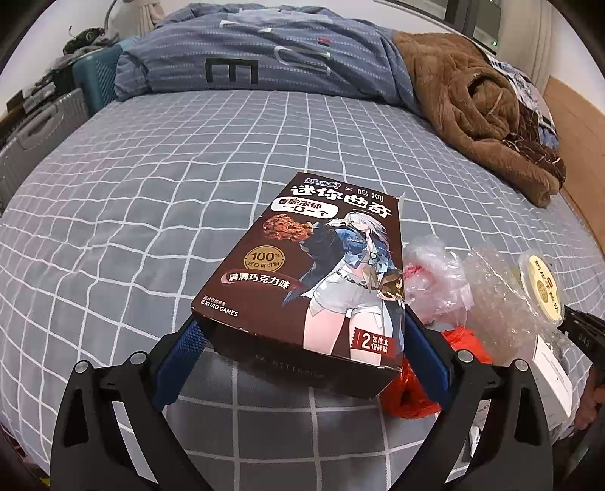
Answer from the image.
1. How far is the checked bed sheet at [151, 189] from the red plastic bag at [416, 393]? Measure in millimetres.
315 mm
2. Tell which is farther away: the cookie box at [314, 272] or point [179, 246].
point [179, 246]
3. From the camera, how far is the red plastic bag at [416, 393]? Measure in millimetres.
100 mm
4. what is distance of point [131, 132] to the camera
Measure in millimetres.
346 mm
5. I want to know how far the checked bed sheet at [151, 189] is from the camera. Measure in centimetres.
23.1 cm
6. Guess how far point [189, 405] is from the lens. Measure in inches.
4.3 in
